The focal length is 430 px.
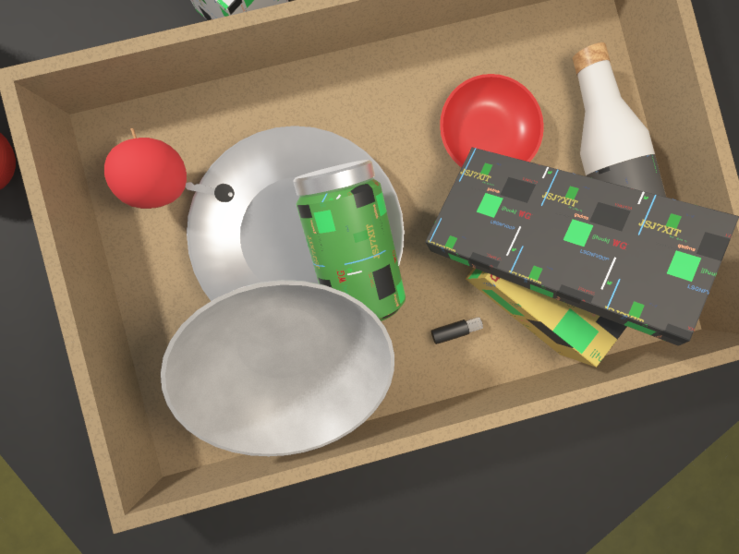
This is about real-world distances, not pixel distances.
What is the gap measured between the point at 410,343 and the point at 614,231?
0.211m

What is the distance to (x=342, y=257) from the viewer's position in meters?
0.340

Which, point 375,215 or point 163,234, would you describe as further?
point 163,234

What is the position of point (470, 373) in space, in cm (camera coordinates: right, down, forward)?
(10.4, 9.9, 44.7)

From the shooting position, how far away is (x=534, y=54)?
0.455 metres

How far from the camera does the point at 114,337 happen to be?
16.24 inches

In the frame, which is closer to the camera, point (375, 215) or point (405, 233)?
point (375, 215)

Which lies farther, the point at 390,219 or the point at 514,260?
the point at 390,219

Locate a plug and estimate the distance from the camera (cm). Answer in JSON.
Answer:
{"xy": [455, 330], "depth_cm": 43.3}

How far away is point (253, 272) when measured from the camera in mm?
436

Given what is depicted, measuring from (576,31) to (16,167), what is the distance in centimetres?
59.3

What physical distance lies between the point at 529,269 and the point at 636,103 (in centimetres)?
26.1

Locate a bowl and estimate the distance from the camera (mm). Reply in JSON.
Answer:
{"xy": [277, 368], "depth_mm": 378}

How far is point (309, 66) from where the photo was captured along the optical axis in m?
0.446

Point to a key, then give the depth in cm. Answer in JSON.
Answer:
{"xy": [216, 191], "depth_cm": 41.6}

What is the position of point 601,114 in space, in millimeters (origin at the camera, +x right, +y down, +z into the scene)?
(220, -154, 410)

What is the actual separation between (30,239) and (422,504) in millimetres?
479

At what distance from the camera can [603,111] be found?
0.409 metres

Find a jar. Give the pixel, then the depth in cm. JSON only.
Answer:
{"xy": [351, 234], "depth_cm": 33.4}

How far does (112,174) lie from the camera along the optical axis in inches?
14.16

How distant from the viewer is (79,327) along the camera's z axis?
1.203ft
